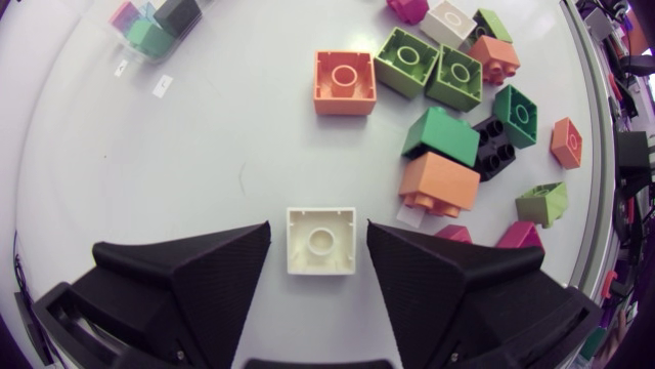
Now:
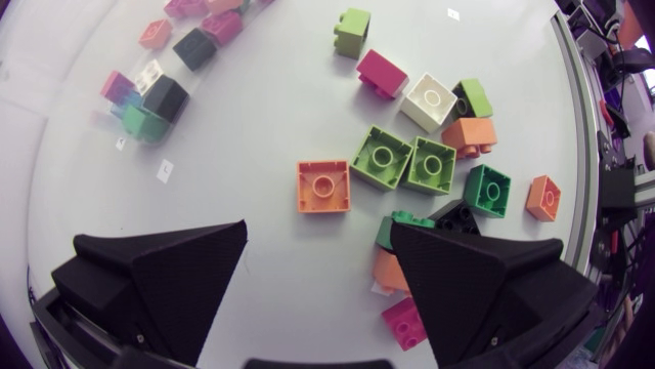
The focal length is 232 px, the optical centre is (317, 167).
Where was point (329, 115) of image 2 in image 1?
[348, 27]
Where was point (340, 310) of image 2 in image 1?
[359, 243]
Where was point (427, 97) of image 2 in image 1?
[448, 17]
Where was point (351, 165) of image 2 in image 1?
[376, 57]
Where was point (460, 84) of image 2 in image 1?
[478, 12]
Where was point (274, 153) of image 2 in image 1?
[288, 57]
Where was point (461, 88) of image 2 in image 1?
[479, 16]
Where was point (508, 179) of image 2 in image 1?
[534, 106]
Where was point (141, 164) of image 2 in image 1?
[138, 84]
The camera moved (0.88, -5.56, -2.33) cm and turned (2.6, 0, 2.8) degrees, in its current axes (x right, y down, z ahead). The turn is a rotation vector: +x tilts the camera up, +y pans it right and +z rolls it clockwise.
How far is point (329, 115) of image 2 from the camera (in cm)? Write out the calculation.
Match in image 1: (348, 27)
Lens distortion: too large to triangulate
Estimated depth ≈ 17.2 cm
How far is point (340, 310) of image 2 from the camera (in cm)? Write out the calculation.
Match in image 1: (359, 243)
Lens distortion: too large to triangulate
Estimated depth ≈ 14.3 cm
